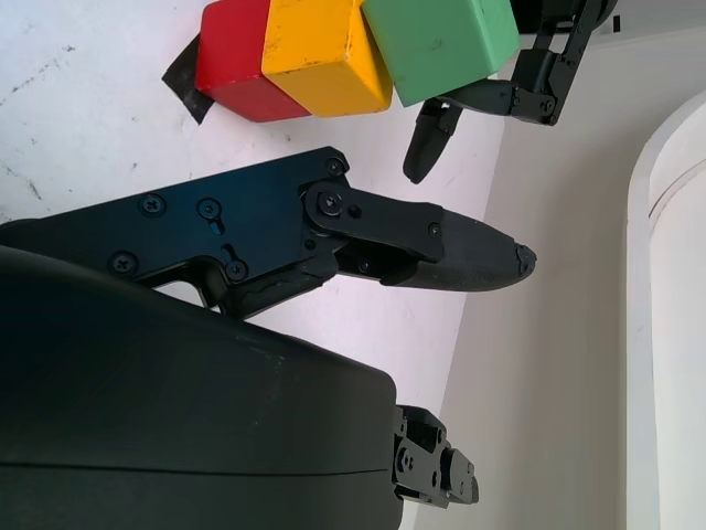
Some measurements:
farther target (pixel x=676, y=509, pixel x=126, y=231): pixel x=676, y=509
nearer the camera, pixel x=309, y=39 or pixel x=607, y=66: pixel x=309, y=39
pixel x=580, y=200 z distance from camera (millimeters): 998
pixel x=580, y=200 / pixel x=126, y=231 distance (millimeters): 1083
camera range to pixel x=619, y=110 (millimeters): 1126
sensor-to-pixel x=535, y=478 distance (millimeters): 715
